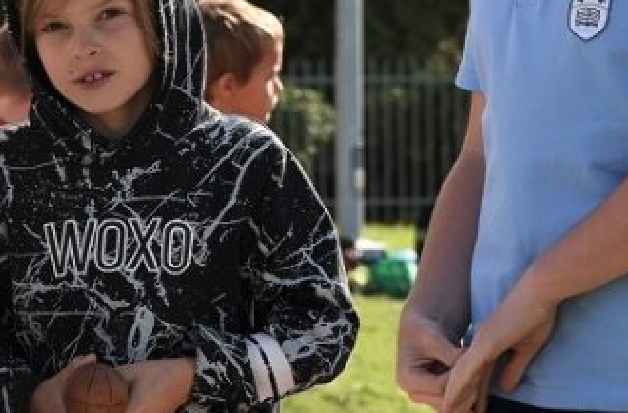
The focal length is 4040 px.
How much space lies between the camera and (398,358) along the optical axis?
6100 mm

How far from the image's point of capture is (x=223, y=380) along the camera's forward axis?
6324mm

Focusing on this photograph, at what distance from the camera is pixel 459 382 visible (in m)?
5.73

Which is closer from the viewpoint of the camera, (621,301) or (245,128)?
(621,301)

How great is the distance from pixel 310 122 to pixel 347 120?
7.76 metres

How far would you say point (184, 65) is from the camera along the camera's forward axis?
6.61m

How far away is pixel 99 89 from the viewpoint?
258 inches

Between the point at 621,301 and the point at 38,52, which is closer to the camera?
the point at 621,301

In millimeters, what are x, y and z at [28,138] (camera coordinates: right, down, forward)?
(-470, -112, 6638)

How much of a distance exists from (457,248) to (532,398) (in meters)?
0.56

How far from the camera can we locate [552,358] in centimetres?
567

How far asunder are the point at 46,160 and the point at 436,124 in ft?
128

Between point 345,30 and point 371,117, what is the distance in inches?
437

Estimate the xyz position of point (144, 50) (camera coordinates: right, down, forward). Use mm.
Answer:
(-277, -256, 6610)

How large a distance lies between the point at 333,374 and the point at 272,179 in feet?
1.12

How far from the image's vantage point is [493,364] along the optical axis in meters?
5.70

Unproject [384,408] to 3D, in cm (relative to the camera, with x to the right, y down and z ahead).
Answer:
(40, 114, 2279)

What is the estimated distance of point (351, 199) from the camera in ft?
112

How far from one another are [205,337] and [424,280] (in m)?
0.39

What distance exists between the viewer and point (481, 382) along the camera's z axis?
5.73 meters
